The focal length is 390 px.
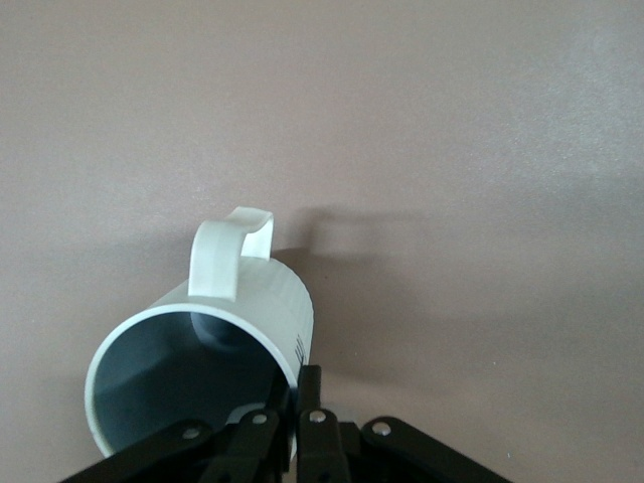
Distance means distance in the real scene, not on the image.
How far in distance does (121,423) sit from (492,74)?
241 mm

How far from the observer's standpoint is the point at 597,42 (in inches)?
7.76

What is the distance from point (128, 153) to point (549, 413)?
0.298 m

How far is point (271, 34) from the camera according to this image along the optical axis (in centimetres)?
22.4

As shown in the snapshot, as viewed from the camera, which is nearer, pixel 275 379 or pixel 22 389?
pixel 275 379

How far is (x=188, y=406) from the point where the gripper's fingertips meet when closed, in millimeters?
58

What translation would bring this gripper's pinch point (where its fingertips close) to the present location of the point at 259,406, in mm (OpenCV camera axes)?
(-20, 17, 20)

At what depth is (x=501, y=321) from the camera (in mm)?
217

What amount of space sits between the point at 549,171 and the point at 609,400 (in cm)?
13.2

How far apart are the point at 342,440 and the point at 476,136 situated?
0.171 meters

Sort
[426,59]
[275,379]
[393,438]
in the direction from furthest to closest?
[426,59]
[275,379]
[393,438]

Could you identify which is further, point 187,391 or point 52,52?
point 52,52

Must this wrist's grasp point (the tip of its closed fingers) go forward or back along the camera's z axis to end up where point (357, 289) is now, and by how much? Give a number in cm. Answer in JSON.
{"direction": "forward", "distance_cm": 6.5}

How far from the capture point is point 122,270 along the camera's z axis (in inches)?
9.96

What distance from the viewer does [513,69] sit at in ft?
0.673

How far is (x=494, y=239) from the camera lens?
0.708 ft

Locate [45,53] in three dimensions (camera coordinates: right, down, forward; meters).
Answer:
(-0.178, -0.121, 0.246)

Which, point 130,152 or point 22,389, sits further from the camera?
point 22,389

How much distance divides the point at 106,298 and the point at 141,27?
0.567ft

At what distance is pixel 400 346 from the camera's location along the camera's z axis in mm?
230

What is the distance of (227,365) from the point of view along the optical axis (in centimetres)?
20.6

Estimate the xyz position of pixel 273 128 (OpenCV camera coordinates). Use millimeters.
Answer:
(-30, -68, 230)

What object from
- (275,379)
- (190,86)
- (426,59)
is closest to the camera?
(275,379)

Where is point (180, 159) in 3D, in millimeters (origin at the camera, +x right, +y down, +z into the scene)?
(-89, -52, 240)

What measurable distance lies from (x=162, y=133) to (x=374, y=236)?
0.146m

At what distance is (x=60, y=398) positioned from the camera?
0.270m

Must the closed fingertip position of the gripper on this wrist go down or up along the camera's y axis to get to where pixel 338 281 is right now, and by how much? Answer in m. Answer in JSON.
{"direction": "up", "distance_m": 0.037}
